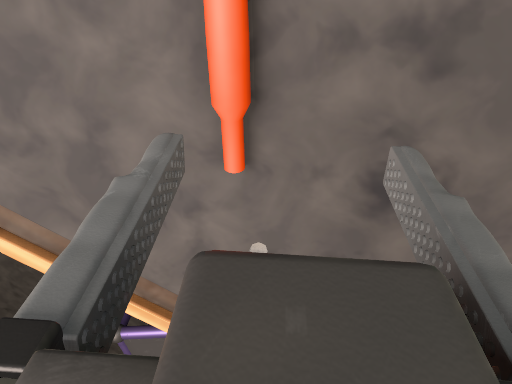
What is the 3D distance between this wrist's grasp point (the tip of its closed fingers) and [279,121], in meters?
0.10

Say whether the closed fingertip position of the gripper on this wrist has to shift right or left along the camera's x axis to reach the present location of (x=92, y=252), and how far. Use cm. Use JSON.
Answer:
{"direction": "left", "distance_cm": 5.0}

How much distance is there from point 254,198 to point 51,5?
174 mm

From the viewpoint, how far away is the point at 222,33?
0.22m

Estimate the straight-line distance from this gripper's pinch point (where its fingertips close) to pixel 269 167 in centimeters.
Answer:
11.9

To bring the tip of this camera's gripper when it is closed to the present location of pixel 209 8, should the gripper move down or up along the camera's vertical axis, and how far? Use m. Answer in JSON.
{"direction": "up", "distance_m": 0.081}

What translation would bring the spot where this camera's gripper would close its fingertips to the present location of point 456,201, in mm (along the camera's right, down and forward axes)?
(49, 16, -42)

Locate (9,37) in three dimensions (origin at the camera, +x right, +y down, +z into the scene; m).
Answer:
(-0.151, -0.095, 0.257)

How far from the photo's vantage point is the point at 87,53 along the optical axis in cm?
25.7

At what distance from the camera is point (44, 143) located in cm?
29.8

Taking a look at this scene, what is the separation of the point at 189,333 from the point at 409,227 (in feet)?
0.36

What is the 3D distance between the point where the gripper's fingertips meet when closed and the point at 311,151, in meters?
0.11

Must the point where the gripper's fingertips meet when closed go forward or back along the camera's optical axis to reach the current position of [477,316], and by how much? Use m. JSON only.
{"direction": "back", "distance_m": 0.078}

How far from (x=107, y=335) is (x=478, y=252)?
91mm

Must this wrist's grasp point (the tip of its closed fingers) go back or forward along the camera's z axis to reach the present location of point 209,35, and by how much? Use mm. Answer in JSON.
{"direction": "forward", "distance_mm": 55}

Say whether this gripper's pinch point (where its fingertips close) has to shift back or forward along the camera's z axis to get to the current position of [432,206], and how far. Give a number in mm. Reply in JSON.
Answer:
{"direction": "back", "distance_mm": 44}

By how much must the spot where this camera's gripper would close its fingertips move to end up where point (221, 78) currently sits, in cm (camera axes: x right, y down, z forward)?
(-3.1, -5.0, 6.6)

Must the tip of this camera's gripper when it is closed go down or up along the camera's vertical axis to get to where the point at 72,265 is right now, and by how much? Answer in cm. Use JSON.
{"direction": "down", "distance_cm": 3.0}

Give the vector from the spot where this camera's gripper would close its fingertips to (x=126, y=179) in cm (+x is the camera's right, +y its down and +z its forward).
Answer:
(-5.2, 0.9, -3.8)

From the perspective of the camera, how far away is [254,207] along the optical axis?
12.10 inches
